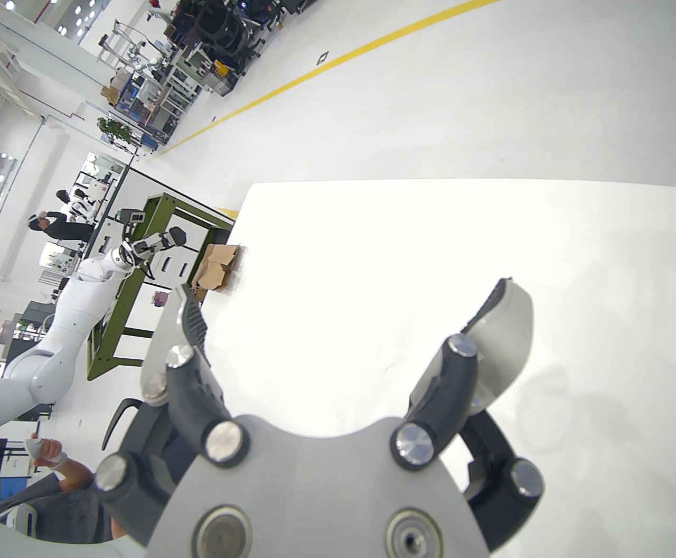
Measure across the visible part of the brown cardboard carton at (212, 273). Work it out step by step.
True size ≈ 14.4 cm
Opposite edges: (207, 289), (222, 244)
Apparent size = √((222 - 207)² + (289 - 244)²) = 47 px
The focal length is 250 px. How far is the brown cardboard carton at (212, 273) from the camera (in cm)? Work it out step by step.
Depth = focal length · true size / apparent size = 250 · 14.4 / 47 = 76.6 cm
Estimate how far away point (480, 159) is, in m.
1.000
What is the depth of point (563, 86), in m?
0.854
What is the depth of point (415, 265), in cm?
37.8
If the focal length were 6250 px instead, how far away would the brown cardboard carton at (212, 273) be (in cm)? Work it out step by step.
Depth = focal length · true size / apparent size = 6250 · 14.4 / 47 = 1914.9 cm
